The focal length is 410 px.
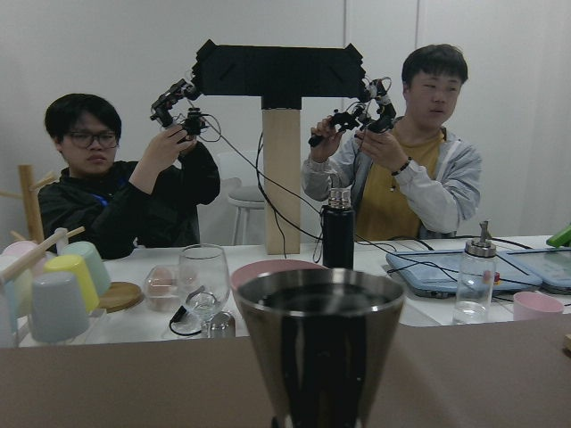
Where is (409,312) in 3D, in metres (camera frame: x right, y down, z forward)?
(0.227, 0.177, 0.765)

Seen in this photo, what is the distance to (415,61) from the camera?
4.265 feet

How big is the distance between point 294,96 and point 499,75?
78.87 inches

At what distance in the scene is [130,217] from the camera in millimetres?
1069

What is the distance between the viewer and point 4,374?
458mm

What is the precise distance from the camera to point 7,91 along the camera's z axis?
2.09 meters

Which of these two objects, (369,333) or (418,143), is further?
(418,143)

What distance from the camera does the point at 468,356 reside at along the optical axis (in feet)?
1.66

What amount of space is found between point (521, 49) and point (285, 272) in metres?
2.92

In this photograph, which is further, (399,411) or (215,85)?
(215,85)

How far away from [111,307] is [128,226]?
31.1 centimetres

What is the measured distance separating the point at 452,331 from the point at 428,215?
72.7cm

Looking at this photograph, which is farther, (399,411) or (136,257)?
(136,257)

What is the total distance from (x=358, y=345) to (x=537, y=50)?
118.76 inches

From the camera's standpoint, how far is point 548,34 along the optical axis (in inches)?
97.98

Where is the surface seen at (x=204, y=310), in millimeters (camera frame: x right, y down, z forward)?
(-117, 136, 598)

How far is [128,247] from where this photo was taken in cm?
112.7

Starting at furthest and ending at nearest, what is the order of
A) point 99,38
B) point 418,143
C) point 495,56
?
point 495,56
point 99,38
point 418,143

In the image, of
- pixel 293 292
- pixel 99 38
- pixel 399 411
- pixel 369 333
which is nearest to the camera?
pixel 369 333

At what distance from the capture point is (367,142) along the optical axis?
3.691ft

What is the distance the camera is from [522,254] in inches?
43.03

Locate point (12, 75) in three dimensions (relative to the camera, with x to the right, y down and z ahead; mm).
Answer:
(-1377, -710, 2073)

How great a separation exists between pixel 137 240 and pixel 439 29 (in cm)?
207.3
